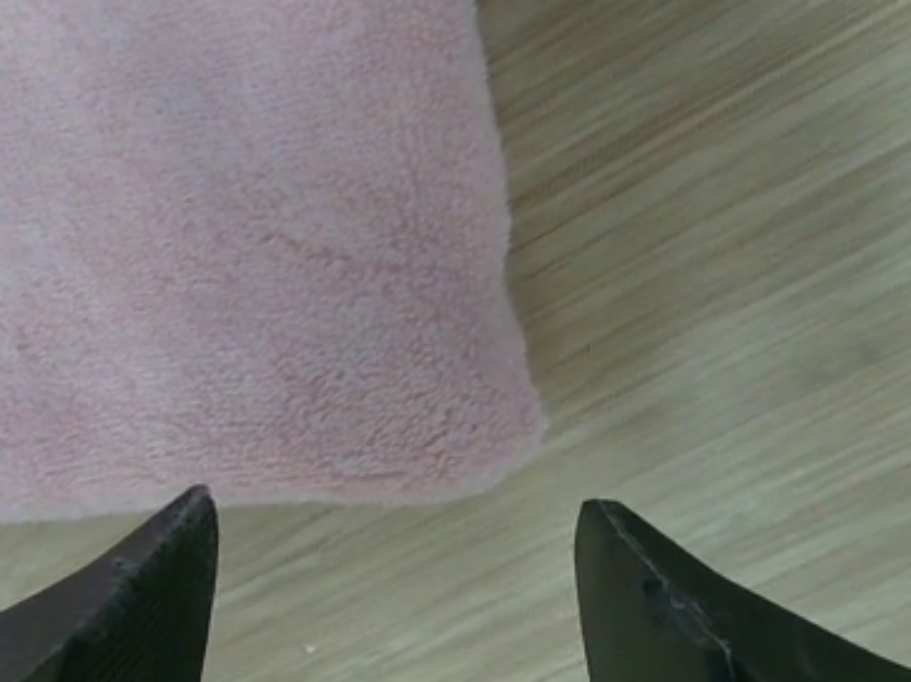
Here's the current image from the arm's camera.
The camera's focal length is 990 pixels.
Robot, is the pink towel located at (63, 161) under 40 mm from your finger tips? no
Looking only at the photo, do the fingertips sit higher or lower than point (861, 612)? higher
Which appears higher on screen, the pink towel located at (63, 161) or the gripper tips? the pink towel located at (63, 161)
